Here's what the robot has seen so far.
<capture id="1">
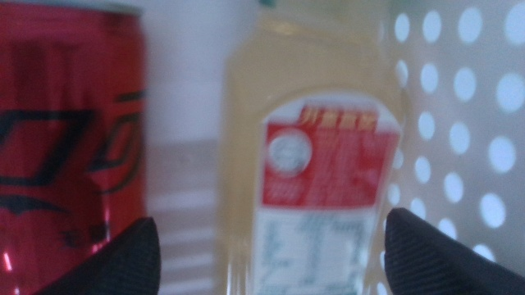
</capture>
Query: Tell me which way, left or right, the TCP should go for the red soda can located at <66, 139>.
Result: left
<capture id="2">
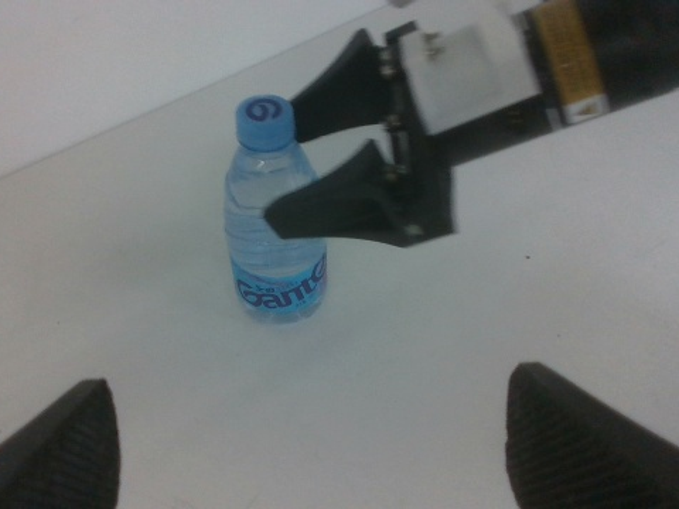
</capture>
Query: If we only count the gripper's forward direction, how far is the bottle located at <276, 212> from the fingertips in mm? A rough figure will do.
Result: roughly 194 mm
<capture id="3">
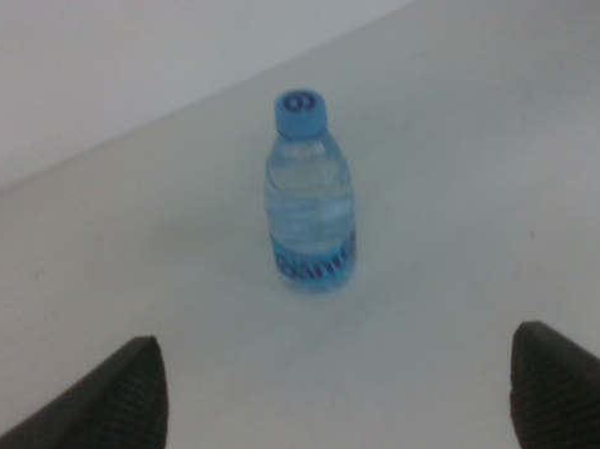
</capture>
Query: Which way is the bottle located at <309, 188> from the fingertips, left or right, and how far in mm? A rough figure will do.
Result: 12 mm to the left
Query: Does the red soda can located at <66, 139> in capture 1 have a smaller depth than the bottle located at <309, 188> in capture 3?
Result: yes
